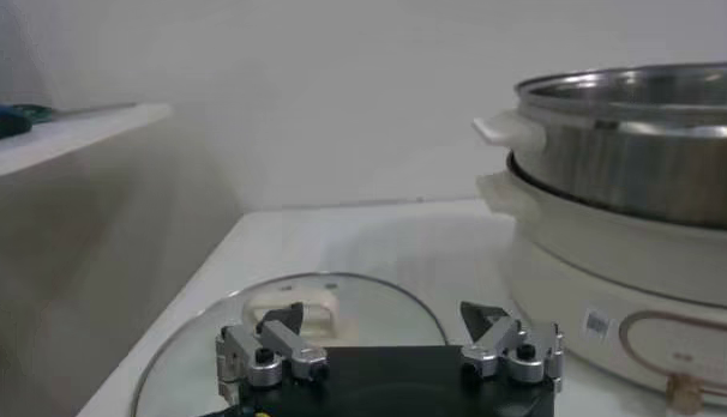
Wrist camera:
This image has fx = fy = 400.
Let me know the depth of pixel (x=214, y=385).
The depth is 13.6 in.
What depth would a depth sensor at the camera report for pixel (x=148, y=217)?
About 29.4 in.
How do pixel (x=193, y=239) and pixel (x=715, y=237) compare, which is closer to the camera?
Pixel (x=715, y=237) is closest.
please estimate depth for pixel (x=619, y=16)
The depth is 23.0 in.
